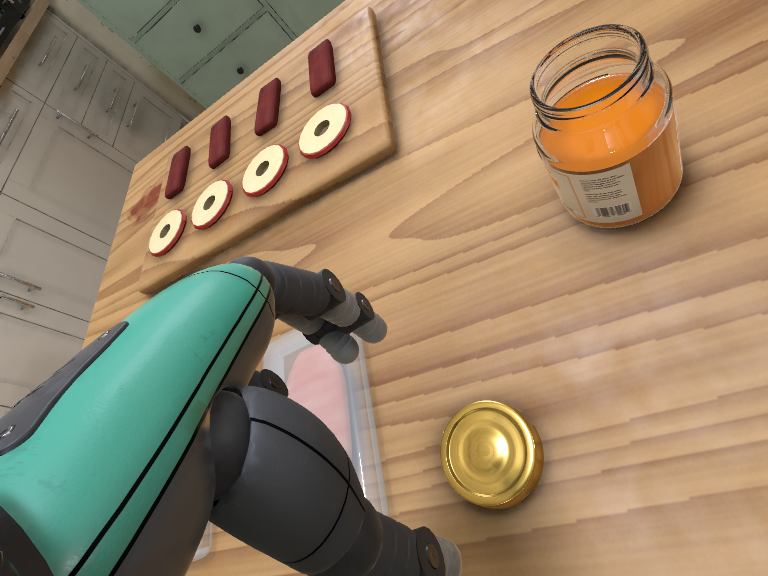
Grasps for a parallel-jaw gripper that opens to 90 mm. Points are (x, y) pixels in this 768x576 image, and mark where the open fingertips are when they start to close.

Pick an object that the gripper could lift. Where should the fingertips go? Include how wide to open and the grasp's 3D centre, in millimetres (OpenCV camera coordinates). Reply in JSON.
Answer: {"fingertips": [[472, 523], [511, 389]], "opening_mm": 81, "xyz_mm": [65, 100, 276]}

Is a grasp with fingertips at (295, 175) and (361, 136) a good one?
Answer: No

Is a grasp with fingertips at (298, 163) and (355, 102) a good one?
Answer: Yes

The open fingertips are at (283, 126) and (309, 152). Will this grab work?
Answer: No

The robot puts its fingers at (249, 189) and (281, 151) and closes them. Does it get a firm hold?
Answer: No

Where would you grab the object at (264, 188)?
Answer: [[243, 202], [291, 142]]

